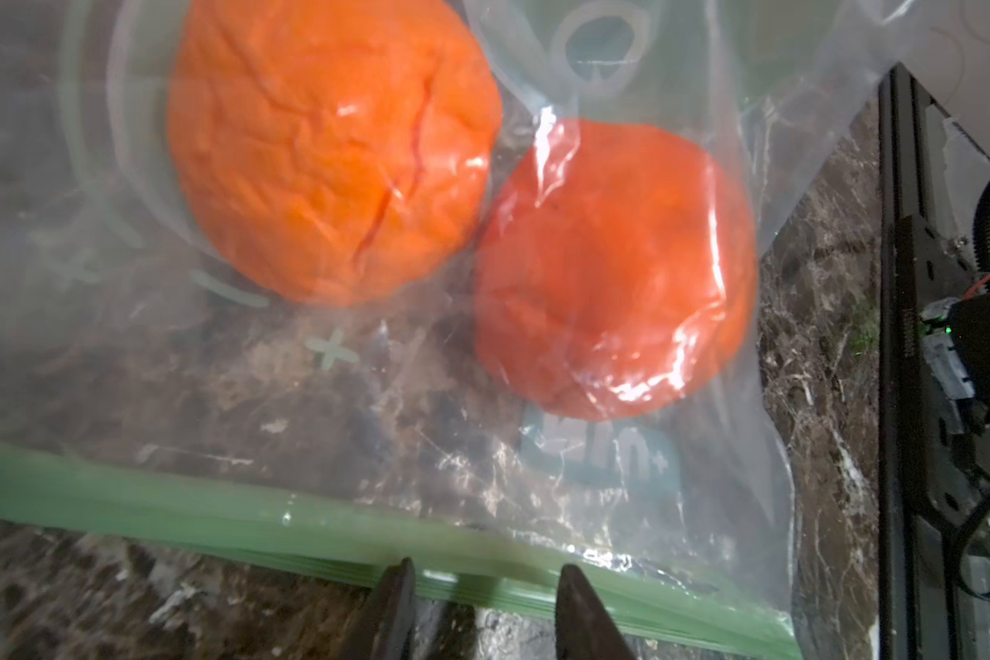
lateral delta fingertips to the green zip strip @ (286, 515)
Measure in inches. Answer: Left: 1.9 in
